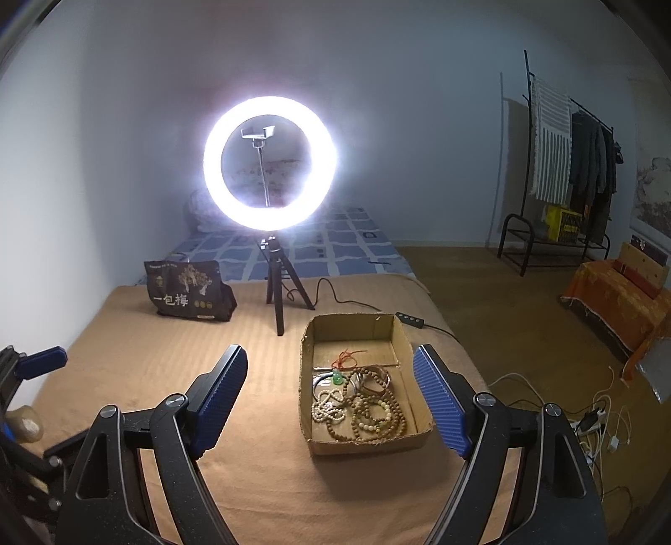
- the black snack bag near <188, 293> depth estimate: 0.549 m
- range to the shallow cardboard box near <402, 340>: 0.437 m
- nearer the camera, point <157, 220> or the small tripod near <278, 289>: The small tripod near <278, 289>
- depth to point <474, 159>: 1.596 m
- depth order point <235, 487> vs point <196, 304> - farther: Point <196, 304>
